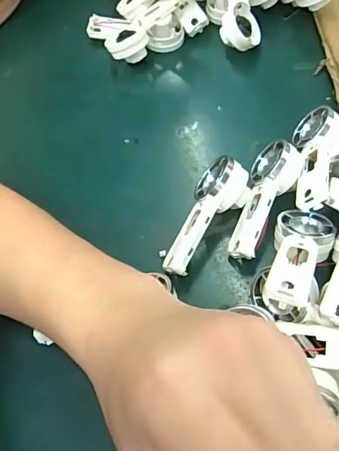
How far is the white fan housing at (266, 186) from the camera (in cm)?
32.1
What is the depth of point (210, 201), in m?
0.305
